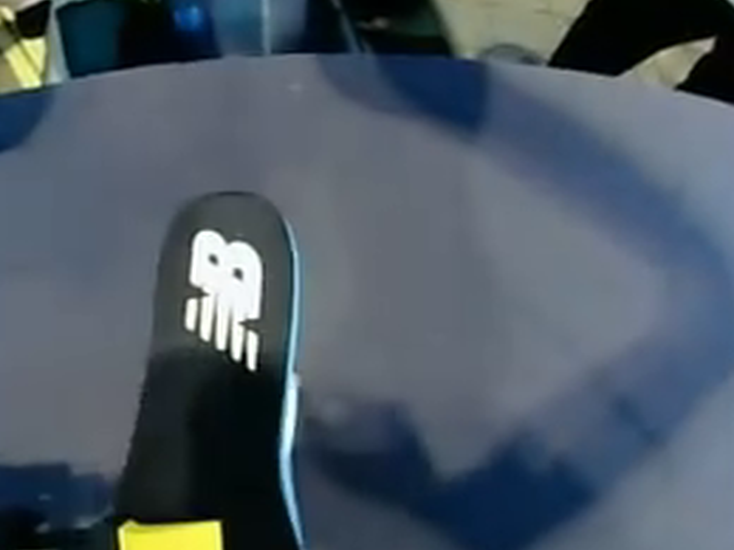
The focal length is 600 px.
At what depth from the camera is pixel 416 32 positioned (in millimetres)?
1109

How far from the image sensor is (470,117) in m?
0.568

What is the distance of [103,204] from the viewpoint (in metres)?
0.489

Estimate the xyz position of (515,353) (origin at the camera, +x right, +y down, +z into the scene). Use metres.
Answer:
(0.131, 0.062, 0.510)

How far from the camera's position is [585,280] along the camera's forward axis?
21.34 inches

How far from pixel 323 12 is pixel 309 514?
93.9 centimetres

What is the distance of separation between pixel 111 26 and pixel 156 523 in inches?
43.90

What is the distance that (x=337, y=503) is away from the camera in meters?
0.452

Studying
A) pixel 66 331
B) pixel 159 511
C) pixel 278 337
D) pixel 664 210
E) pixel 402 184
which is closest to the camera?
pixel 159 511

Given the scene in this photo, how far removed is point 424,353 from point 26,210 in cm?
37.4

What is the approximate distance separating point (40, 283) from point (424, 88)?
1.321 feet

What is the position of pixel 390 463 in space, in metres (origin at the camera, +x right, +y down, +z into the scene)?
(0.023, 0.149, 0.467)

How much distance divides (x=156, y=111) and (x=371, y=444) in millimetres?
353

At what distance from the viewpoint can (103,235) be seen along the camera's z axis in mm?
481

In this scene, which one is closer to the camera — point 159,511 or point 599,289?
point 159,511

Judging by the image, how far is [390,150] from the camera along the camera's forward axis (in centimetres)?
54.4

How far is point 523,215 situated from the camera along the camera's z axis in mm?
548

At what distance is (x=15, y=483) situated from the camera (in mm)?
410

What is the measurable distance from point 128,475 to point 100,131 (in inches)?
15.88

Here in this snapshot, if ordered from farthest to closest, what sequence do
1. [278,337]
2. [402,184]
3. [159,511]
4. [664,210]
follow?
[664,210] > [402,184] > [278,337] > [159,511]

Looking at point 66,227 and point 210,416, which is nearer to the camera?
point 210,416

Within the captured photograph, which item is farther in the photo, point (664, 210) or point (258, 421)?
point (664, 210)

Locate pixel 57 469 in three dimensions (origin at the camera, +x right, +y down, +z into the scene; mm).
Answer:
(-249, 157, 420)
